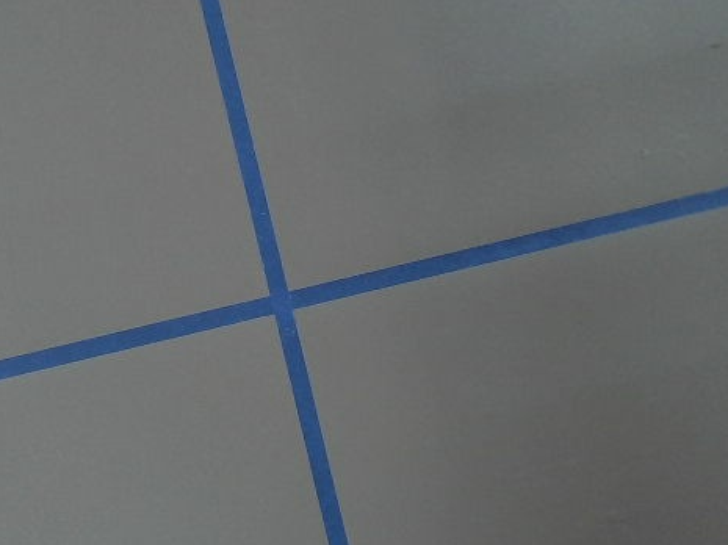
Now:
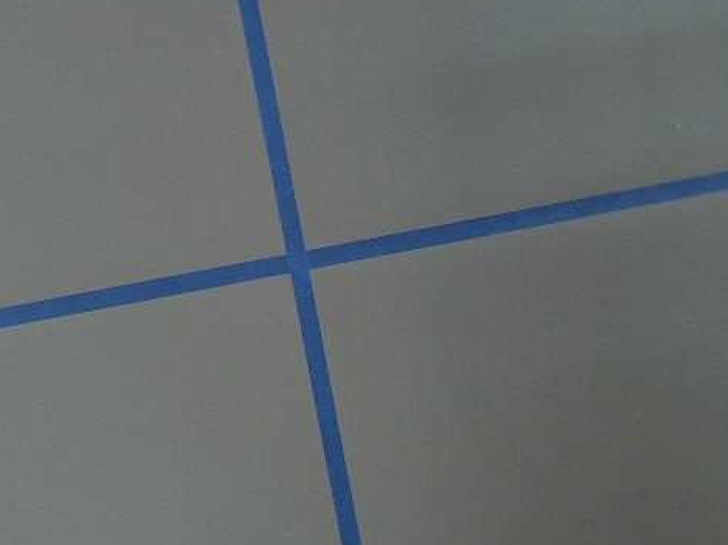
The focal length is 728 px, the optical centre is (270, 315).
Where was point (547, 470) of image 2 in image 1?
[536, 496]
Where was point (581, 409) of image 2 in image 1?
[566, 434]
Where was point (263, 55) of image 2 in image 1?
[239, 106]
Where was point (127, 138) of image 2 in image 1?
[111, 191]
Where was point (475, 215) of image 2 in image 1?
[451, 249]
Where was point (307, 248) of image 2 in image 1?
[290, 288]
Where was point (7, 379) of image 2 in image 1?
[4, 430]
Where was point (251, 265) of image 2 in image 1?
[236, 308]
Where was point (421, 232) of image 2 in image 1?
[400, 268]
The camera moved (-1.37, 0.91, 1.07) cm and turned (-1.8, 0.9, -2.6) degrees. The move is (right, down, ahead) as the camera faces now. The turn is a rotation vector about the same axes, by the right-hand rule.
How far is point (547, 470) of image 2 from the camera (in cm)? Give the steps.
Same point in image 1: (536, 496)
Lens distortion: small
With the camera's turn undone = (536, 496) rotated by (1.8, -0.9, 2.6) degrees = (513, 482)
Disparity in x = 513 - 547 = -34 px
Pixels from centre = 513 - 270 = 243 px
Depth = (focal length · move right - pixels from centre · move ahead) / disparity = (728 · (-1.37) - 243 · 1.07) / (-34) = (-997.36 - 260.01) / (-34) = -1257.37 / (-34) = 37.0 cm
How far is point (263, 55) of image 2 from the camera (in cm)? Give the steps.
Same point in image 1: (239, 106)
Lens distortion: small
With the camera's turn undone = (239, 106) rotated by (1.8, -0.9, 2.6) degrees = (237, 79)
Disparity in x = 237 - 263 = -26 px
Pixels from centre = 237 - 270 = -33 px
Depth = (focal length · move right - pixels from centre · move ahead) / disparity = (728 · (-1.37) - (-33) · 1.07) / (-26) = (-997.36 - (-35.31)) / (-26) = -962.05 / (-26) = 37.0 cm
